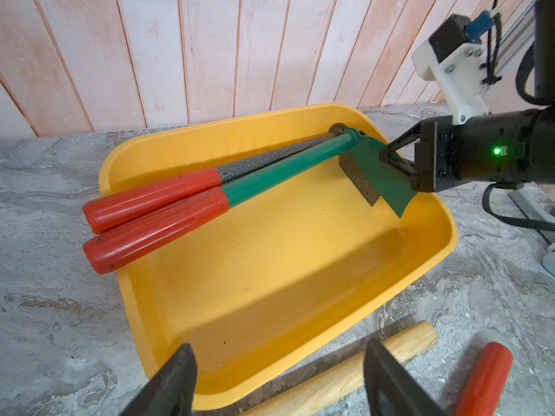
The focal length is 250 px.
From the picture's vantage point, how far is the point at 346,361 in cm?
24.7

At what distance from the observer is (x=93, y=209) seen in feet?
0.614

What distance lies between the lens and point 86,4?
265mm

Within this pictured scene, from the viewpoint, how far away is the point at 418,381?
0.865 ft

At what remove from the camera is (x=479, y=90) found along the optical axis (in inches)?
8.78

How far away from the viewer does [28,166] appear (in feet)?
0.974

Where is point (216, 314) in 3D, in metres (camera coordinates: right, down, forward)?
(-0.062, 0.101, 0.252)

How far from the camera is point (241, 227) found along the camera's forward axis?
30.8 cm

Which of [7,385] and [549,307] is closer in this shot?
[7,385]

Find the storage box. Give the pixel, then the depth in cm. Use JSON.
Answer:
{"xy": [276, 283], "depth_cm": 28.1}

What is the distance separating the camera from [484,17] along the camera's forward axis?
7.95 inches

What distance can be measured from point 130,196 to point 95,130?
239 mm

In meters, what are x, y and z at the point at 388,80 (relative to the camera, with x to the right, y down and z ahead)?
(0.229, -0.247, 0.512)

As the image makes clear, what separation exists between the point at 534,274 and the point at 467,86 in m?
0.334

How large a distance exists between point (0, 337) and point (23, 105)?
254mm

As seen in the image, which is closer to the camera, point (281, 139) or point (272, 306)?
point (272, 306)

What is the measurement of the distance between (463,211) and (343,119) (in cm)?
25.8

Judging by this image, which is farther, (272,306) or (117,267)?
(272,306)
